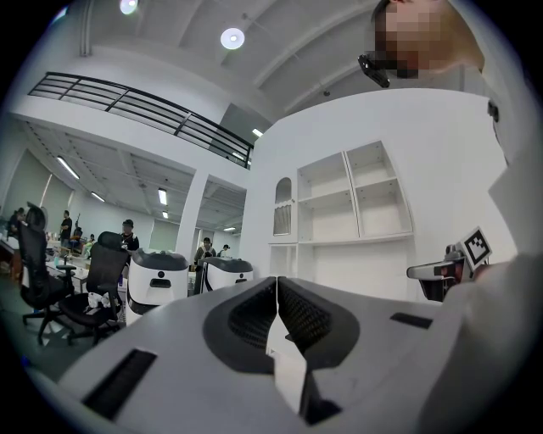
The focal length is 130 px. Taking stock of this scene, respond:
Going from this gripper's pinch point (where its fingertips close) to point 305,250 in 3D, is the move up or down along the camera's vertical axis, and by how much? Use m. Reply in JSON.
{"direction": "down", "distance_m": 0.217}

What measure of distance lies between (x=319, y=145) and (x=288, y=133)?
0.780m

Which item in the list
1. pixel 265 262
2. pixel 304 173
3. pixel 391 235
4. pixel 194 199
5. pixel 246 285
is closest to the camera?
pixel 246 285

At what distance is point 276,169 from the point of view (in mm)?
1808

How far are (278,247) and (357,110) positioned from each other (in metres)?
1.681

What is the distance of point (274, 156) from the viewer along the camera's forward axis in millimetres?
1937

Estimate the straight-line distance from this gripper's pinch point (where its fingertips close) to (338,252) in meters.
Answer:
0.976

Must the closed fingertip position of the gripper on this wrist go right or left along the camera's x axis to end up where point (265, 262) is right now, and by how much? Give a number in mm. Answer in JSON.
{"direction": "left", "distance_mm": 101}

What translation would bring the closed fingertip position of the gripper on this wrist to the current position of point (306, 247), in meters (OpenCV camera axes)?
(0.249, 0.194, 0.825)

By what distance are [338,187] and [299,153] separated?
79.8cm

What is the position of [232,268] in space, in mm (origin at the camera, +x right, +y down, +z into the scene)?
(-424, 560, 1237)

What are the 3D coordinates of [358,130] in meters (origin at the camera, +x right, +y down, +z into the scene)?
(0.841, -0.825, 0.982)

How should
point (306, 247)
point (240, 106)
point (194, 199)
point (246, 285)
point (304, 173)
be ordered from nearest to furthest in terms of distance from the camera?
point (246, 285), point (306, 247), point (304, 173), point (194, 199), point (240, 106)

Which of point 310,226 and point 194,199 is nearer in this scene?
point 310,226

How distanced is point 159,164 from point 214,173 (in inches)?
46.17

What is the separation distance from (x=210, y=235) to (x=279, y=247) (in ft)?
17.337

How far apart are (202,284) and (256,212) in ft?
3.899

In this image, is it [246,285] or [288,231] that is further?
[288,231]

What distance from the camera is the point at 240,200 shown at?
10.319 ft

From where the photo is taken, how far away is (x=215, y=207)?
3647mm

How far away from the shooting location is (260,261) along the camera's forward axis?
5.159ft

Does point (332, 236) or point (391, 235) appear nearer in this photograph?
point (391, 235)

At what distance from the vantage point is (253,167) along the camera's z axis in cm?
239.7

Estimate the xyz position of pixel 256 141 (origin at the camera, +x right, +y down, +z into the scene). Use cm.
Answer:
(-36.9, -166.6, 267.7)

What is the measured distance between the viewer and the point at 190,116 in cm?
188.8

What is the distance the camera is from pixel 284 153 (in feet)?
5.753

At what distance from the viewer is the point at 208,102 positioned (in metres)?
2.312
